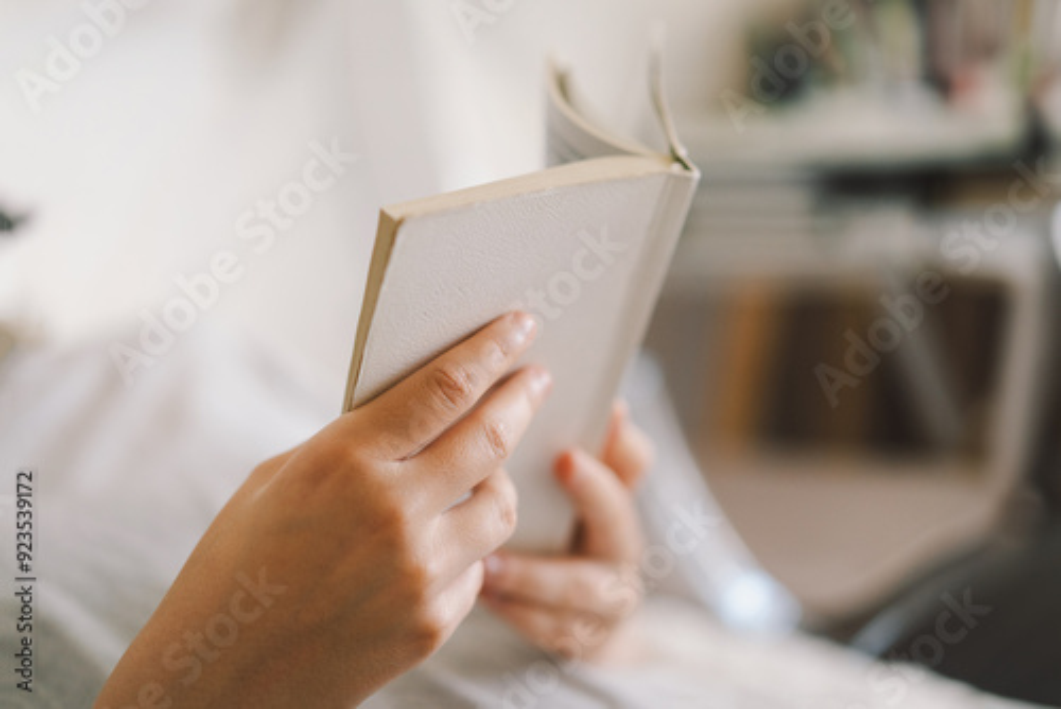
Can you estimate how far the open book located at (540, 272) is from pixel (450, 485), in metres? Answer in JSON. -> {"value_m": 0.106}
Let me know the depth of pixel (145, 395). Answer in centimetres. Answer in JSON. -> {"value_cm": 86.8}
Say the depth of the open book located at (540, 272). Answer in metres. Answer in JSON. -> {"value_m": 0.595}
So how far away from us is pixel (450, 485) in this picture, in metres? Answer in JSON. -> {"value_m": 0.551}
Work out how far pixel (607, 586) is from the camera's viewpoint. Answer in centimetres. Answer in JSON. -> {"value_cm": 76.6}
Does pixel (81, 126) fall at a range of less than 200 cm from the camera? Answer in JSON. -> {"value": true}
